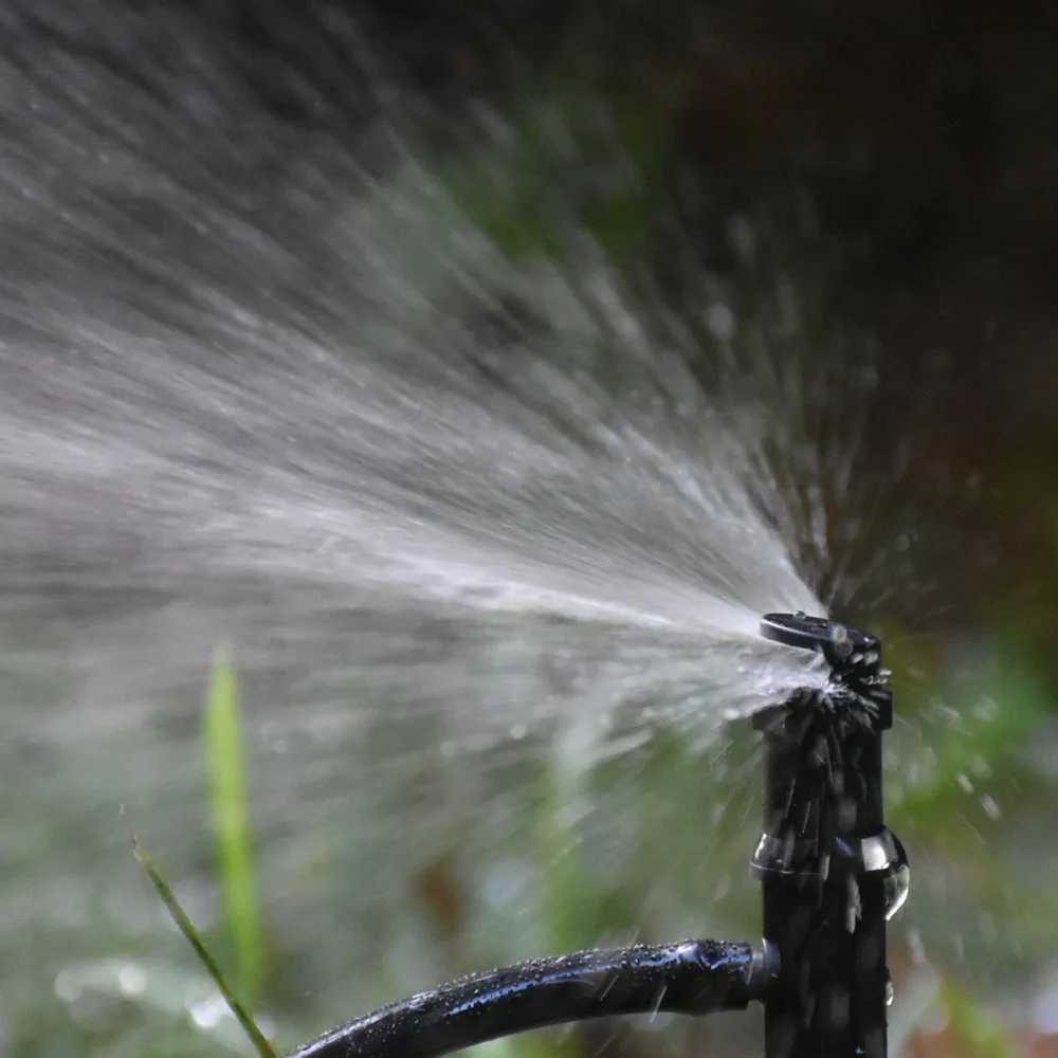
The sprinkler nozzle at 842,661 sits 6.8 inches from the camera.
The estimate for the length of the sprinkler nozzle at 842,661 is 0.6 inches.
